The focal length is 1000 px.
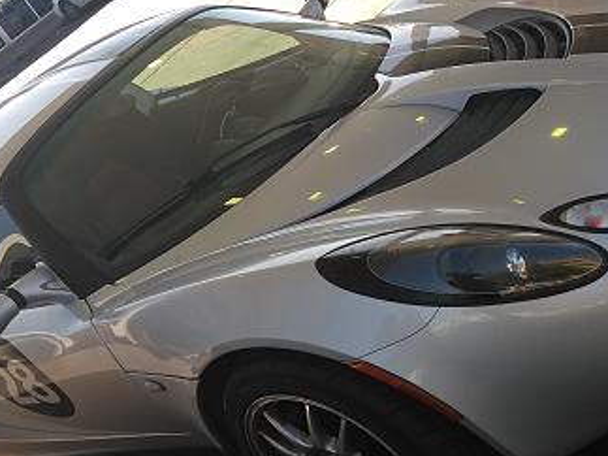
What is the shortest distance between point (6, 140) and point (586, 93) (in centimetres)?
202

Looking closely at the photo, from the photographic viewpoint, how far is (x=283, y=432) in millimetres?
2815

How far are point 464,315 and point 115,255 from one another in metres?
1.20

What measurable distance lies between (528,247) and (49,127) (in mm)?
1827

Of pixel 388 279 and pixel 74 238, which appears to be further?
pixel 74 238

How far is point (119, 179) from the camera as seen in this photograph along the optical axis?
3.30 metres

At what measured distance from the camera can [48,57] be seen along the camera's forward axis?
812 inches

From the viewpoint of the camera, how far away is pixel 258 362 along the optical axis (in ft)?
8.88

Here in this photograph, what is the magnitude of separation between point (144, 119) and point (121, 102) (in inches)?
5.3

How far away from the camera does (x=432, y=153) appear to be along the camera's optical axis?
2.92 metres

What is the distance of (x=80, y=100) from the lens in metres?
3.62

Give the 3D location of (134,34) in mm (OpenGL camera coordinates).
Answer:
(-685, 779, -4066)

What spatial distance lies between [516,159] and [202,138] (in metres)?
1.12

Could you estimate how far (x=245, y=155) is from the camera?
10.7 ft

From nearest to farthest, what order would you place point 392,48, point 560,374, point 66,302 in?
point 560,374 < point 66,302 < point 392,48

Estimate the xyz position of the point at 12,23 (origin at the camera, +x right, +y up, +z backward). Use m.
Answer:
(-8.15, 5.70, -28.05)

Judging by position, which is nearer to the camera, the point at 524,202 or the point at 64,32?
the point at 524,202

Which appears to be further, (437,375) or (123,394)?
(123,394)

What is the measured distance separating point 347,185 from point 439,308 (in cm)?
57

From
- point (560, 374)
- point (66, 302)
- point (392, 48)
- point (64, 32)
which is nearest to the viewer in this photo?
point (560, 374)

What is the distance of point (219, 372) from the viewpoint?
2845 mm

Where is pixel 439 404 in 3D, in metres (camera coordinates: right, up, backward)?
(0.33, -0.43, -2.47)

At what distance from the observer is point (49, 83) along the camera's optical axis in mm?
3946
